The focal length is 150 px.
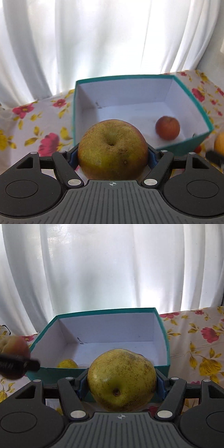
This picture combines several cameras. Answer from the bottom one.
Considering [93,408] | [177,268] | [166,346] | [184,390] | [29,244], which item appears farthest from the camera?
[177,268]

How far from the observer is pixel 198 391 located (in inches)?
2.98

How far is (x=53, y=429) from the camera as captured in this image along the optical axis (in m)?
0.046

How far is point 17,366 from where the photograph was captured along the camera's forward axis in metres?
0.138

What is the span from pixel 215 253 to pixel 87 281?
509 millimetres

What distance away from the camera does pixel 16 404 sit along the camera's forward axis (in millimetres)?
56

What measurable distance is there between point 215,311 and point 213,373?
0.351 m

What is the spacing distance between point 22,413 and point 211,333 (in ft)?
1.672

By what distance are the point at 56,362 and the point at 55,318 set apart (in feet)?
0.421

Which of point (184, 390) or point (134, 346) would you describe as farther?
point (134, 346)

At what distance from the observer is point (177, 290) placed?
0.490 m

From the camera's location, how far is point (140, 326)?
0.398 metres

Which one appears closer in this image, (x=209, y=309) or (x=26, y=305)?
(x=26, y=305)

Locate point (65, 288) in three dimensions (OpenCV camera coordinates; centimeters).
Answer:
(-15.7, -16.1, 46.0)

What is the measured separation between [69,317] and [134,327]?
0.621 feet

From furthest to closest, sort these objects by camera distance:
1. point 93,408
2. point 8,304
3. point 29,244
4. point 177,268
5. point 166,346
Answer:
1. point 8,304
2. point 177,268
3. point 29,244
4. point 93,408
5. point 166,346

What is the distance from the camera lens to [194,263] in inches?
16.28

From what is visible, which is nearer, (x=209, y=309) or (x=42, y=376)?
(x=42, y=376)

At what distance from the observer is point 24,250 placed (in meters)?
0.352

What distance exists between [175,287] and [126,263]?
19.7 cm

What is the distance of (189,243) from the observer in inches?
14.62

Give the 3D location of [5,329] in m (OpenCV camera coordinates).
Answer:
(-0.446, -0.029, 0.491)

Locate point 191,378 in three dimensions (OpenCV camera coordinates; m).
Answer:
(0.179, 0.097, 0.289)
